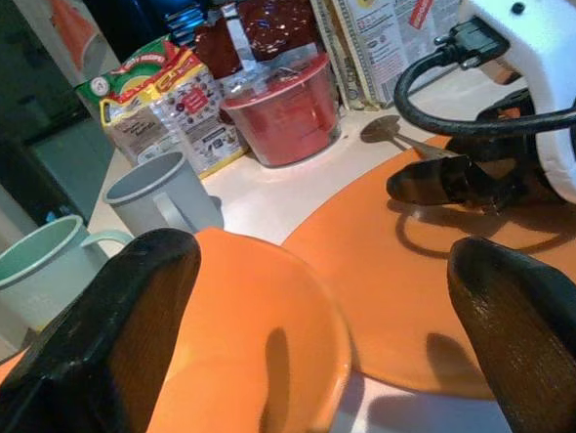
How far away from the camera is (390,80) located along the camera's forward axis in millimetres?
433

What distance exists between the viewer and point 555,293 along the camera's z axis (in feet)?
0.21

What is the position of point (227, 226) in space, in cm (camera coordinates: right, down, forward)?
(-5.7, 1.0, 37.8)

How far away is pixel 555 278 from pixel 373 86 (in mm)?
399

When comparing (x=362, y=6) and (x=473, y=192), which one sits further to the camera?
(x=362, y=6)

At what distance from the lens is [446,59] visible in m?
0.17

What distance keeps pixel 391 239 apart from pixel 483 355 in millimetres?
167

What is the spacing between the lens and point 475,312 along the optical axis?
86 mm

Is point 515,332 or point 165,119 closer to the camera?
point 515,332

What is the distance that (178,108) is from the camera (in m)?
0.46

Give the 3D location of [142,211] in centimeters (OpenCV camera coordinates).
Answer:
(-11.6, -0.4, 31.6)

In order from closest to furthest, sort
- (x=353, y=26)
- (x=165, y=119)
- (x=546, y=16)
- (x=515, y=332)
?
(x=515, y=332) < (x=546, y=16) < (x=353, y=26) < (x=165, y=119)

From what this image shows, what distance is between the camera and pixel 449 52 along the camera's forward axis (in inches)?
6.72

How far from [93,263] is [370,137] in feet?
0.92

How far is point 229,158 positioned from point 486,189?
357 mm

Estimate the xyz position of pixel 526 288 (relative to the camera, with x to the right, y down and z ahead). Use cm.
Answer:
(4.2, 1.3, 6.9)

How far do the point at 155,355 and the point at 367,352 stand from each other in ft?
0.44

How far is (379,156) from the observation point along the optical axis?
1.195 ft

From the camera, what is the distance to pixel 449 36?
0.17 metres

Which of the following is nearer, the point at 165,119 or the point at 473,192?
the point at 473,192

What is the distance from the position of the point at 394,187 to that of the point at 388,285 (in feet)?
0.23

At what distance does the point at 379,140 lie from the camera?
1.287 ft

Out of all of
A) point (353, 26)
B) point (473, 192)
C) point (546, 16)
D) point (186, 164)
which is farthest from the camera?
point (353, 26)
